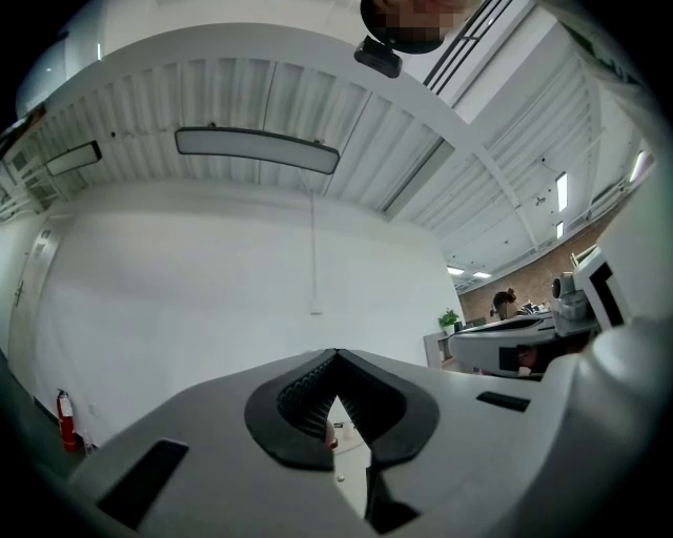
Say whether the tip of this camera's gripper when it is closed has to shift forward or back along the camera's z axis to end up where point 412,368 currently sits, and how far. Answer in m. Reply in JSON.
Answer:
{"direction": "back", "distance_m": 0.035}

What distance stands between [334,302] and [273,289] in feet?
1.52

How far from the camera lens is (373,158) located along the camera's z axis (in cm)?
136.0

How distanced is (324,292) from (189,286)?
3.194 ft

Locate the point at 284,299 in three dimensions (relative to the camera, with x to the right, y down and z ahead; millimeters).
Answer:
(-375, 210, 1070)

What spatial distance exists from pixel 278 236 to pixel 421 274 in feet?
5.30

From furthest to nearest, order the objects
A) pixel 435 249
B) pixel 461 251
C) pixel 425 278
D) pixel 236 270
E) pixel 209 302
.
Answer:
pixel 461 251
pixel 435 249
pixel 425 278
pixel 236 270
pixel 209 302

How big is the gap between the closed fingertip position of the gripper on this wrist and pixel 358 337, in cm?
114.1

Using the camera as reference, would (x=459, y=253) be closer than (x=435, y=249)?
No

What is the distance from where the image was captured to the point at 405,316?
140.0 centimetres

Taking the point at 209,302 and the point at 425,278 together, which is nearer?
the point at 209,302

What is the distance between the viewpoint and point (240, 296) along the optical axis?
37.87 inches

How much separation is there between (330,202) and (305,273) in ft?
3.21

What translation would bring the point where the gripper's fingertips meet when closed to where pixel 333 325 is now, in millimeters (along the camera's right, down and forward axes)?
(-38, 349, 1010)

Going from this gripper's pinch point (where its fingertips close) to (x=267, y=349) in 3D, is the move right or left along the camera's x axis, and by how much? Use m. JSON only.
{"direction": "left", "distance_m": 0.448}

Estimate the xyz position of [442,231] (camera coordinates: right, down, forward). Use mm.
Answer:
(1899, -704, 2554)

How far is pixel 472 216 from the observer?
217.0 centimetres

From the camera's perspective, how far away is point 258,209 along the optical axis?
132.7 cm

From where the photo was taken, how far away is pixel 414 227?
7.375 ft

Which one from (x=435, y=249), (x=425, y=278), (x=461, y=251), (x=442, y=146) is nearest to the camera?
(x=442, y=146)

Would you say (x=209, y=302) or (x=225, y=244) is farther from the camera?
(x=225, y=244)

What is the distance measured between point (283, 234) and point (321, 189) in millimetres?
773

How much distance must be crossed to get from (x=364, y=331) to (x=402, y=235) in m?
1.39

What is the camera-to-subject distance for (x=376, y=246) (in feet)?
5.54

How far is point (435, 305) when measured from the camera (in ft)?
5.40

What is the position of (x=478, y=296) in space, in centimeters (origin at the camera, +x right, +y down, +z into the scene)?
(607.4, 115.4, 547.9)

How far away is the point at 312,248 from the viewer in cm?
135.7
